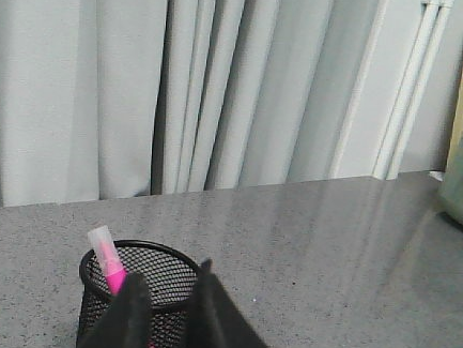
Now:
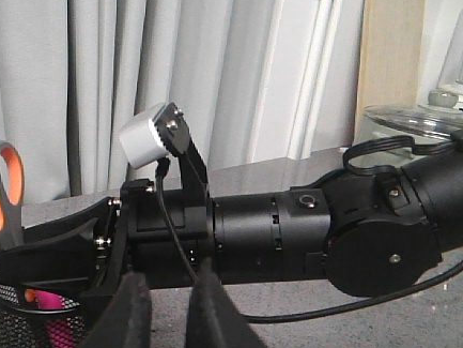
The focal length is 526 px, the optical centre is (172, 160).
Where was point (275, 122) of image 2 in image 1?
[363, 139]
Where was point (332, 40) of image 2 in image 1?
[432, 57]
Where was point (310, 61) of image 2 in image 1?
[407, 78]
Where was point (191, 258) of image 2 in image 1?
moved
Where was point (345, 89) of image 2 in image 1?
[442, 110]
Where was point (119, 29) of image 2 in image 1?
[213, 34]
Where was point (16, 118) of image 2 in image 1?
[108, 114]
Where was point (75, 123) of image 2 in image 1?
[162, 124]
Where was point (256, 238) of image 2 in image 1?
moved
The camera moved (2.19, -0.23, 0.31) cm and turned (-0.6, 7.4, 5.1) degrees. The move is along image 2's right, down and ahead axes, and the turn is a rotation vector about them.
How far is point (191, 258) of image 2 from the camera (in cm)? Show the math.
Same point in image 1: it moved, so can't triangulate
Depth by eye ≈ 31.3 cm
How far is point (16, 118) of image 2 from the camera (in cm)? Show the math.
Same point in image 1: (108, 114)
Lens distortion: small
Without the rotation = (108, 114) rotated by (0.6, -7.4, -5.1) degrees = (33, 116)
Disparity in x = 33 - 16 = 17 px
Pixels from centre = 33 - 172 = -139 px
Depth = (focal length × move right - pixels from centre × move ahead) / disparity = (526 × 2.19 - (-139) × 0.31) / 17 = (1151.94 - (-43.09)) / 17 = 1195.03 / 17 = 70.3 cm
